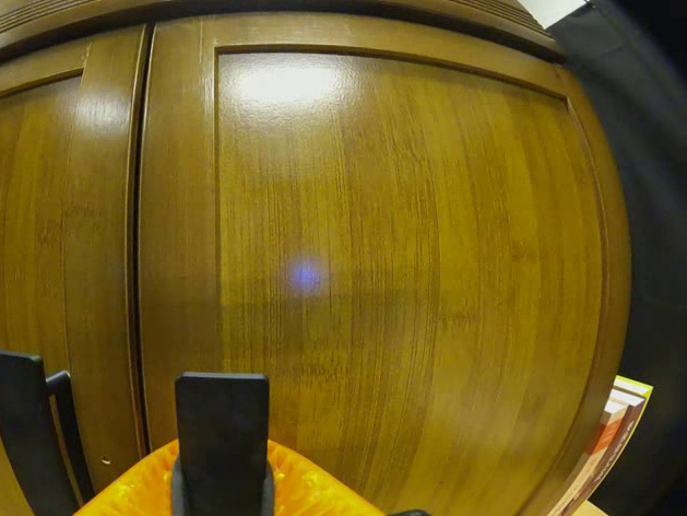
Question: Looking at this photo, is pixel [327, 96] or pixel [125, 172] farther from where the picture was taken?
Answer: pixel [327, 96]

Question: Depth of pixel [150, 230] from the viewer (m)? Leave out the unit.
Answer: 0.132

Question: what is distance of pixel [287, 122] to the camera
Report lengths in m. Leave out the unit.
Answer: 0.147

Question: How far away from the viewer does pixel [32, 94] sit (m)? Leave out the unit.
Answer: 0.118

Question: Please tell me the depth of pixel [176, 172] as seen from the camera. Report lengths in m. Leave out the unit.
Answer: 0.135

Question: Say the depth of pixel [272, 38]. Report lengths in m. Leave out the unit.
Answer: 0.146

